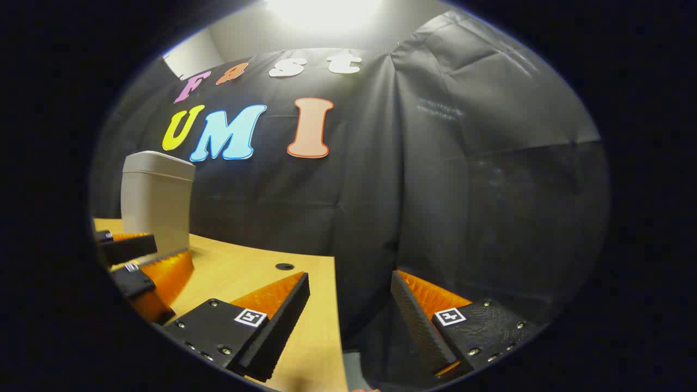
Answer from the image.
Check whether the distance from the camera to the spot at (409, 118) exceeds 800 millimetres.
nope
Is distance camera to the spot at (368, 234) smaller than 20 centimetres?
nope
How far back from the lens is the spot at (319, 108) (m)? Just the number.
0.587
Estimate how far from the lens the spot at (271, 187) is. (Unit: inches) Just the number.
22.6
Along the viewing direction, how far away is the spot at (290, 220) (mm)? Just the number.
589
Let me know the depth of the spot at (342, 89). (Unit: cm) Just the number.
61.0
